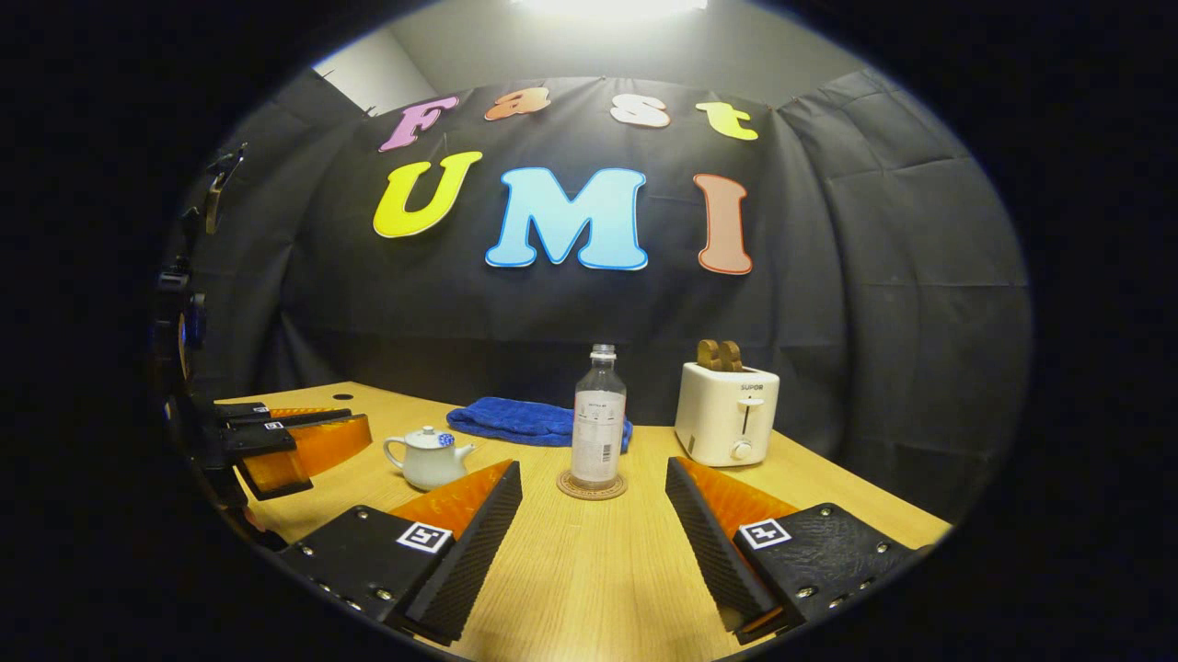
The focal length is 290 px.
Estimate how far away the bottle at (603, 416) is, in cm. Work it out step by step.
Physical size ~ 5.4 cm
Edge pixels: (574, 415), (623, 418)
Apparent size = sqrt((623 - 574)**2 + (418 - 415)**2) = 49 px
Distance = focal length * physical size / apparent size = 290 * 5.4 / 49 = 32.0 cm
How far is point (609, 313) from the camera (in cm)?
59.6
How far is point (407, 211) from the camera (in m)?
0.587
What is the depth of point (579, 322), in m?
0.595
